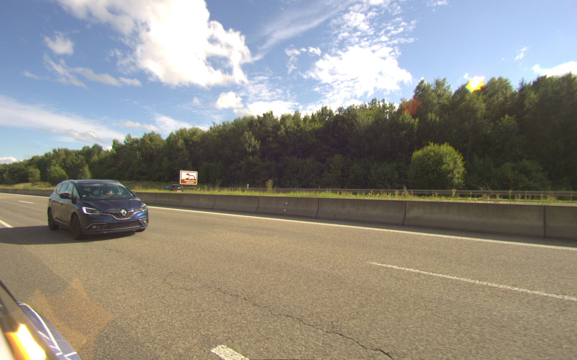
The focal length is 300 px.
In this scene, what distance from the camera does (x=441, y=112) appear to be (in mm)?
49937

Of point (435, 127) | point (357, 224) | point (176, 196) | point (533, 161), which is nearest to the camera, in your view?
point (357, 224)

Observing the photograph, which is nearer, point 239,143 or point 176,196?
point 176,196

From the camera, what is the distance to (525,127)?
44725 millimetres

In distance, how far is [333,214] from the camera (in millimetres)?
11538

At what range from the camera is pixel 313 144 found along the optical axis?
5857cm

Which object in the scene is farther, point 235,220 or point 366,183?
point 366,183

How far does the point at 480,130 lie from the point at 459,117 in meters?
3.38

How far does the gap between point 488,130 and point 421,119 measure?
11322 mm

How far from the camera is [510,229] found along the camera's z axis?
7954 millimetres

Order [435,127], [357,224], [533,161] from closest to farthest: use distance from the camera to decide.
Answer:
[357,224] < [533,161] < [435,127]

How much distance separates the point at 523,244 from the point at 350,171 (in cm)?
4381

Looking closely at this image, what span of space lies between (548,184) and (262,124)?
171 feet

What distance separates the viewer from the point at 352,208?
11.2 meters

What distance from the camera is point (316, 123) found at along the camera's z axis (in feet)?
222

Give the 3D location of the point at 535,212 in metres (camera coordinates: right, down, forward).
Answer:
(6.48, 0.85, 7.73)

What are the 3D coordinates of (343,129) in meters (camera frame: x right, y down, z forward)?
(11.36, -9.20, 57.67)

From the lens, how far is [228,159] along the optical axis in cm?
7121

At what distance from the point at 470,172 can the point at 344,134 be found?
22083mm

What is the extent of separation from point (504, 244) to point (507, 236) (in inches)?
51.2

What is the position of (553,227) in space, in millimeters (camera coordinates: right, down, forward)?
(6710, 1179, 7468)

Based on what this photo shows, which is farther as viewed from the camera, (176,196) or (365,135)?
(365,135)

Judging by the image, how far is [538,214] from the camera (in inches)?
302
